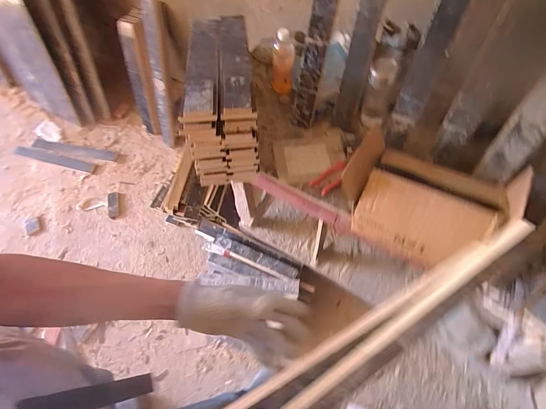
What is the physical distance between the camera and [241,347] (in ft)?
4.287

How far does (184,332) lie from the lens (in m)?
1.362

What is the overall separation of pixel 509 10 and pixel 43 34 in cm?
181.2

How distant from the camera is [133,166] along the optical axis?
1744 mm

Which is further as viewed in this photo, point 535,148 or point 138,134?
point 138,134

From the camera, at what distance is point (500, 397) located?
1180mm

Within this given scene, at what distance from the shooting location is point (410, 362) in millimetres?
1239

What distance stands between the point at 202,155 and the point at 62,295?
0.498 meters

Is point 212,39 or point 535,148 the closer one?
point 535,148

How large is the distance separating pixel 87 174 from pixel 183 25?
914 millimetres

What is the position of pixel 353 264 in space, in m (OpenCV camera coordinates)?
(0.323, 0.241, 1.330)

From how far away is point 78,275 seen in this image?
408mm

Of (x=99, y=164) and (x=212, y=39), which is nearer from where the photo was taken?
(x=212, y=39)

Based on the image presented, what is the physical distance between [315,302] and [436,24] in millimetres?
995

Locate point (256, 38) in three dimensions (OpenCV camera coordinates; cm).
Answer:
(-6.4, -65.6, 131.5)

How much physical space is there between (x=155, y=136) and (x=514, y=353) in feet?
5.838

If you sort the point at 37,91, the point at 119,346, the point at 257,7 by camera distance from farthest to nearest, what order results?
the point at 37,91
the point at 119,346
the point at 257,7

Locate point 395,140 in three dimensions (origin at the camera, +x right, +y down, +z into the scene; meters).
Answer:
(0.339, -0.176, 0.922)

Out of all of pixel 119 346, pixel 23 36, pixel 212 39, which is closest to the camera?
pixel 212 39

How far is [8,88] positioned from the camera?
1981mm

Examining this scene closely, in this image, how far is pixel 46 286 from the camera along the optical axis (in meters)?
0.387

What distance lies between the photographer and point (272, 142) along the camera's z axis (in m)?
1.023

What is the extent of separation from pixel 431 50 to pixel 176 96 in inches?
57.14
